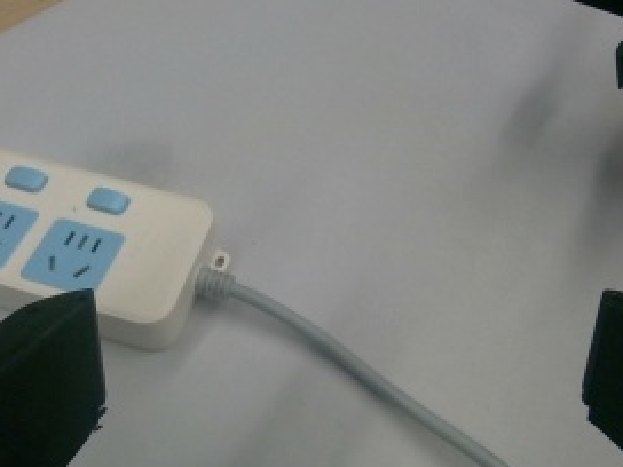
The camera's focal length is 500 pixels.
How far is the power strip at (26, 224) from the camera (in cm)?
24.3
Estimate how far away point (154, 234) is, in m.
0.230
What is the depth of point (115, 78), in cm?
32.8
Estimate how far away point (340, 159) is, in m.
0.309
